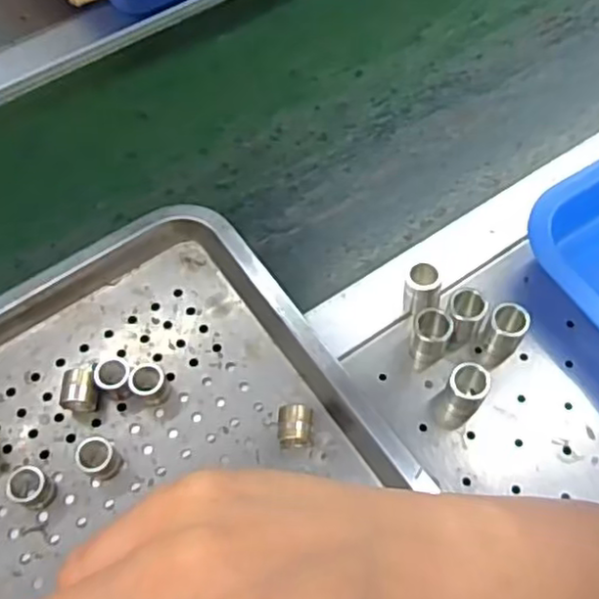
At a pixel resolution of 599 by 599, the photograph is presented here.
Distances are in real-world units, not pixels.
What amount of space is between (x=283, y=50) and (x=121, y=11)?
0.446ft

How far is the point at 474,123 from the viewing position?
51.0 cm

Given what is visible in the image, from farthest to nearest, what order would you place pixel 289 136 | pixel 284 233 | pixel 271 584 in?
pixel 289 136 > pixel 284 233 > pixel 271 584

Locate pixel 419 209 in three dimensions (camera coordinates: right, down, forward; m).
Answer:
(0.084, -0.062, 0.474)

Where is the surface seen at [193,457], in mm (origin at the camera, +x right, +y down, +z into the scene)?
(-61, 92, 391)

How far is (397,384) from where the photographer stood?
0.41 m

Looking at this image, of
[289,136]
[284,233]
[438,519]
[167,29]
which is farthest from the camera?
[167,29]

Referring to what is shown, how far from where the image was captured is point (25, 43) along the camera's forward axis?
22.69 inches

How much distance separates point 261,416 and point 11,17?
42.3cm

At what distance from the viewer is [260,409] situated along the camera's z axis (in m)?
0.40

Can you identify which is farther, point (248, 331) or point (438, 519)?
point (248, 331)

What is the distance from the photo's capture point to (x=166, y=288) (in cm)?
44.5

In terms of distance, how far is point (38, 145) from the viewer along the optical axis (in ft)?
1.72

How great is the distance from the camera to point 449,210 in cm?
47.1

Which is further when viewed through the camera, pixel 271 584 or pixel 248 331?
pixel 248 331

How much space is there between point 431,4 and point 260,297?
0.32 meters

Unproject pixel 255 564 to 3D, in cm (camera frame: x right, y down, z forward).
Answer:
(-0.8, 5.0, 12.6)

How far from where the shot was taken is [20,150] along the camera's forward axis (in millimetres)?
522

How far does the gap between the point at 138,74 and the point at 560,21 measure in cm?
34.5

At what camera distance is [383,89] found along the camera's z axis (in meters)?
0.54

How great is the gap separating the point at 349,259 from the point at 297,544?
0.33m

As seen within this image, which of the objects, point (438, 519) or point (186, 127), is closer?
point (438, 519)

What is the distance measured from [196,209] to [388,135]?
0.530 ft
